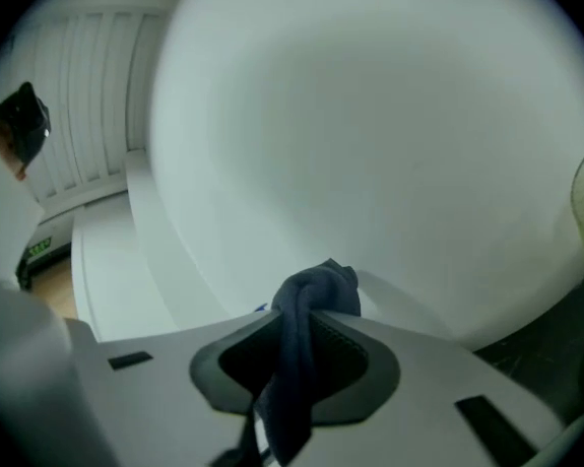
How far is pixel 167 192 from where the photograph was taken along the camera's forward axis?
62.3 cm

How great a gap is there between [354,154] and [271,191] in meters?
0.111

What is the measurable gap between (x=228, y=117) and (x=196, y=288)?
0.658m

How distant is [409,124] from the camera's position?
81 millimetres

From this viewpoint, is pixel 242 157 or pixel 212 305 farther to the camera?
pixel 212 305

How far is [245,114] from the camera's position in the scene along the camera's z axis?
174mm

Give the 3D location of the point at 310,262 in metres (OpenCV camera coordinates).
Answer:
(0.024, 0.037, 0.195)

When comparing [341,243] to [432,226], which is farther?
[341,243]

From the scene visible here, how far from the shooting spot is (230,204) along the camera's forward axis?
273 millimetres

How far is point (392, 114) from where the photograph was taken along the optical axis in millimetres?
86

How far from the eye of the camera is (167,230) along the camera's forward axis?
2.297 ft

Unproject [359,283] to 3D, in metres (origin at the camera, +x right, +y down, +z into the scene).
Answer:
(0.076, 0.057, 0.160)

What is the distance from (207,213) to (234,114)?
247 mm

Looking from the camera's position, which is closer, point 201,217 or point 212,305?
point 201,217

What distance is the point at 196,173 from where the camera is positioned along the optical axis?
0.332 metres

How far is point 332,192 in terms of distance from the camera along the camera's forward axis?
14.3cm

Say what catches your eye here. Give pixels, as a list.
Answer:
- cloth (309, 306)

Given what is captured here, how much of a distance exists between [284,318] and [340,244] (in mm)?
95
